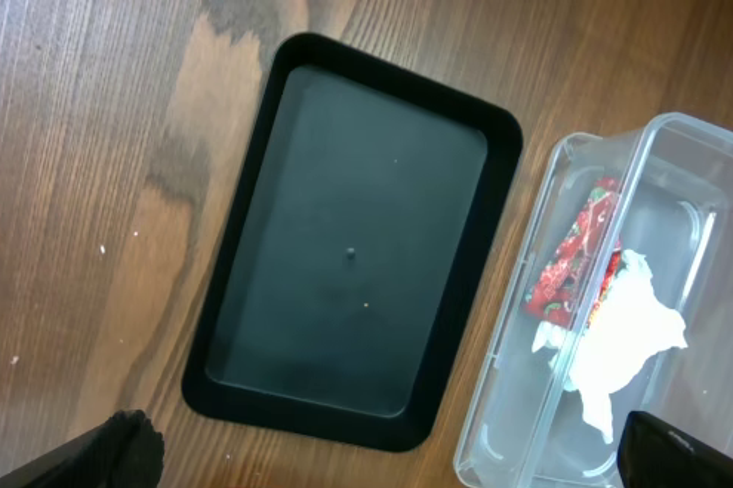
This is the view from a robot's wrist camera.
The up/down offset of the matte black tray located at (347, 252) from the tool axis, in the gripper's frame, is 8.4 cm down.
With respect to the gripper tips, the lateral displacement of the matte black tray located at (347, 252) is 3.5 cm left.
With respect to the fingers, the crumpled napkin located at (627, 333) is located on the right.
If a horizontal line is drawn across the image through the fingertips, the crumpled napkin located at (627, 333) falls above it.
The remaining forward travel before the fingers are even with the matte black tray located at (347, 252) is 27.4 cm.
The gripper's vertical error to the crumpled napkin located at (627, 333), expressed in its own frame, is 16.2 cm down.
